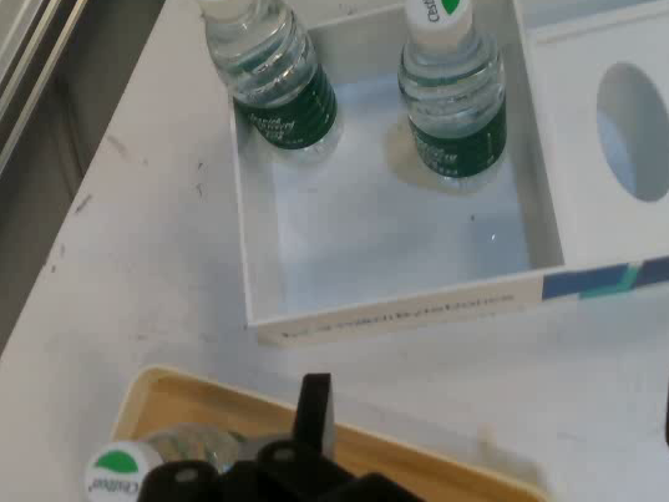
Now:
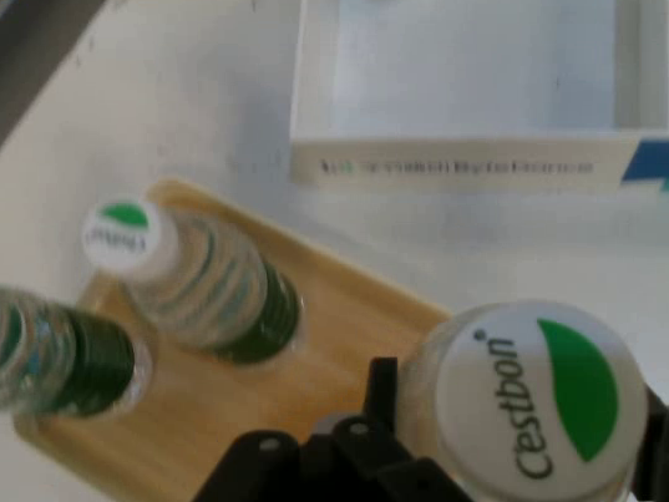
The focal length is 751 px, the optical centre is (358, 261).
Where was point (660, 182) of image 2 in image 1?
[576, 294]
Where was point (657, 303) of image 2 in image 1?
[596, 400]
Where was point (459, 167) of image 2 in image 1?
[400, 315]
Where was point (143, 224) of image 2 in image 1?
[134, 470]
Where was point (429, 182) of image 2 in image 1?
[379, 327]
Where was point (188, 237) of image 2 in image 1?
[173, 459]
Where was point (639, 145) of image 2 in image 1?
[544, 279]
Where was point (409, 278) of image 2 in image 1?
[378, 415]
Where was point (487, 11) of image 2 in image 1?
[401, 164]
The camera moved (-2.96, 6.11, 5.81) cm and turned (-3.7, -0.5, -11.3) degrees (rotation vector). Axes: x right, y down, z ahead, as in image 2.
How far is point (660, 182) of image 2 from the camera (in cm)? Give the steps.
Same point in image 1: (576, 294)
Lens distortion: small
Without the rotation = (576, 294) rotated by (3.7, 0.5, 11.3) degrees = (577, 289)
Shift in y = 289 - 182 = 107 px
Pixels from centre = 289 - 261 = 28 px
Depth = (focal length × move down - pixels from centre × move ahead) / shift = (751 × 6.11 - 28 × 5.81) / 107 = (4588.61 - 162.68) / 107 = 4425.93 / 107 = 41.4 cm
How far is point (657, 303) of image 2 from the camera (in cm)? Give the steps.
Same point in image 1: (596, 400)
Lens distortion: small
Without the rotation = (596, 400) rotated by (3.7, 0.5, 11.3) degrees = (573, 395)
Shift in y = 395 - 303 = 92 px
Pixels from centre = 395 - 261 = 134 px
Depth = (focal length × move down - pixels from centre × move ahead) / shift = (751 × 6.11 - 134 × 5.81) / 92 = (4588.61 - 778.54) / 92 = 3810.07 / 92 = 41.4 cm
